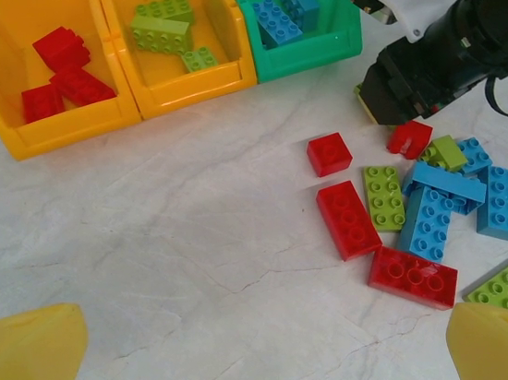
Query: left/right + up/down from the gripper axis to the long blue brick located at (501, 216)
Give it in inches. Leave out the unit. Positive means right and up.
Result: [8.2, -3.5]
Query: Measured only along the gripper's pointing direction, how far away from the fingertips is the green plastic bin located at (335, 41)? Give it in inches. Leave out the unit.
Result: 13.3
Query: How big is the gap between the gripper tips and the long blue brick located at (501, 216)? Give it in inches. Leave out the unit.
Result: 11.9
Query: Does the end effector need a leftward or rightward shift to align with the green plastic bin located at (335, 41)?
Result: right
